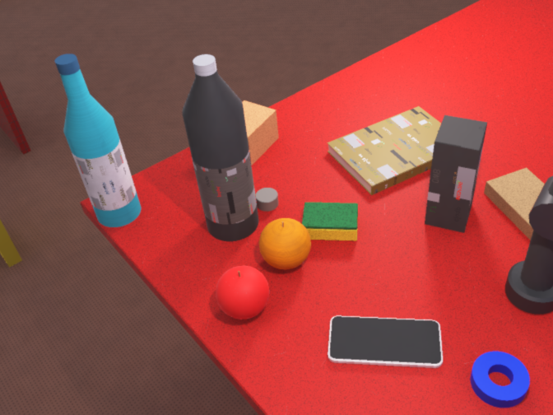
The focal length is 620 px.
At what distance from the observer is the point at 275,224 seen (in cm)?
94.6

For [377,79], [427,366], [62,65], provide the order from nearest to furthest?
[427,366], [62,65], [377,79]

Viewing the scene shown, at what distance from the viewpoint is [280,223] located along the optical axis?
94.5 centimetres

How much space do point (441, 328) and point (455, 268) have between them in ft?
0.390

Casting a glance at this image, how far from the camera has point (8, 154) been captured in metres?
2.519

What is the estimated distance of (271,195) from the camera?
1.069m

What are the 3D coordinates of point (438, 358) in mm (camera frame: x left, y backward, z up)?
(-218, -826, -203)

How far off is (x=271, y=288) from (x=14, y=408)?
1.091 metres

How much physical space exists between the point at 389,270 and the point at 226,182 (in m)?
0.285

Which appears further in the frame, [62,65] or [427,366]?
[62,65]

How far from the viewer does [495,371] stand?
2.664ft

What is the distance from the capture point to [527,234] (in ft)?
3.204

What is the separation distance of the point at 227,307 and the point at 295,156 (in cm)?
40.0

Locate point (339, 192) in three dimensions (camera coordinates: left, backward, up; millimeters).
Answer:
(-111, -1094, 27)

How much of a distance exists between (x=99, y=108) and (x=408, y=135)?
0.558m

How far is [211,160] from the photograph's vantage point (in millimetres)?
911

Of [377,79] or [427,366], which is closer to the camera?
[427,366]

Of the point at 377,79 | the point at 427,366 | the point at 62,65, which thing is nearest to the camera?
the point at 427,366

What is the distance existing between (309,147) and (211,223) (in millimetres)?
284

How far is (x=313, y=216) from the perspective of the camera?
3.308 feet

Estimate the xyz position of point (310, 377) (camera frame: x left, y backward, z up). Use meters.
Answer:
(-0.046, -0.831, -0.228)

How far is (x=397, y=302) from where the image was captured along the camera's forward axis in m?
0.909
